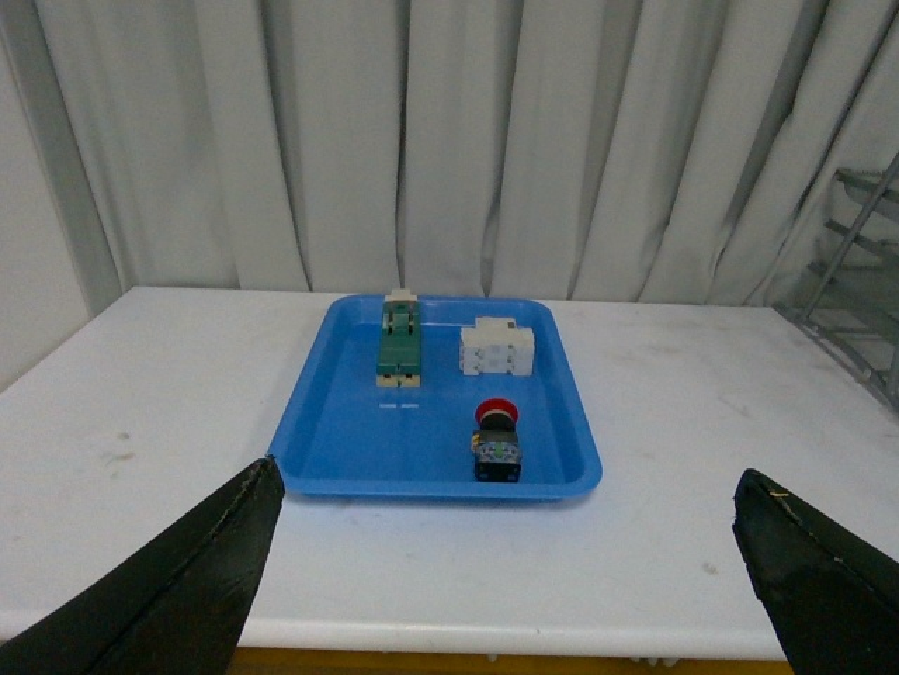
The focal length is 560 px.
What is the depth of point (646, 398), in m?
0.567
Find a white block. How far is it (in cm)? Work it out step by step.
Location: (496, 345)
Edge pixels: (461, 345), (534, 347)
Span in the image = sqrt((534 - 461)^2 + (347 - 345)^2) = 73 px
Physical span: about 7.5 cm
Distance from the camera = focal length * physical span / span in the image = 560 * 7.5 / 73 = 57.5 cm
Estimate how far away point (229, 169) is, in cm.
64.3
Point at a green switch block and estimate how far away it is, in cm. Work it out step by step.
Location: (399, 339)
Edge pixels: (381, 338), (420, 338)
Span in the image = 420 - 381 = 39 px
Physical span: about 4.1 cm
Distance from the camera = focal length * physical span / span in the image = 560 * 4.1 / 39 = 58.9 cm
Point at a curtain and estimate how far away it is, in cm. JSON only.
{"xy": [464, 139], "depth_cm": 62.3}
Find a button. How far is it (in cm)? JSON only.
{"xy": [495, 438], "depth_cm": 45.5}
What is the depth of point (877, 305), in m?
0.634
